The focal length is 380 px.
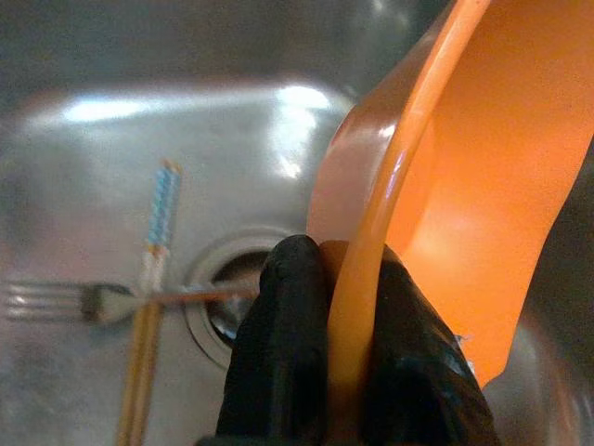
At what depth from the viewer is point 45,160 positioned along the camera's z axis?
24.1cm

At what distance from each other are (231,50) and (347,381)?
0.278 metres

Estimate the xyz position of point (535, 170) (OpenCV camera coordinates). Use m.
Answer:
(0.117, -0.027, 0.185)

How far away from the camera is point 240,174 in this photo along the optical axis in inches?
11.47

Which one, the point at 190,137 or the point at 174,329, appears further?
the point at 190,137

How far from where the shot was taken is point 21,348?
0.190 m

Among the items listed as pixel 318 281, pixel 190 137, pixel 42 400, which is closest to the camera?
pixel 318 281

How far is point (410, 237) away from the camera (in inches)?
7.31

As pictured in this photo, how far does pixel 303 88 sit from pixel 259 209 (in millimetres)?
122

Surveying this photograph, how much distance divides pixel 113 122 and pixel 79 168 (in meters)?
0.043

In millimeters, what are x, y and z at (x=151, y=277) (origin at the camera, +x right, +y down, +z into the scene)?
(-92, 33, 231)

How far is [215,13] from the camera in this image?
0.844 ft

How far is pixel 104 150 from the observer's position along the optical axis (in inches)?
10.32

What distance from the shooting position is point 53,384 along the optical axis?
0.613ft

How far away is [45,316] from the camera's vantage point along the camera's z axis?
20.1cm

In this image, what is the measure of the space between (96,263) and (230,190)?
0.336 feet

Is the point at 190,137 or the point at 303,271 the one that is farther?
the point at 190,137
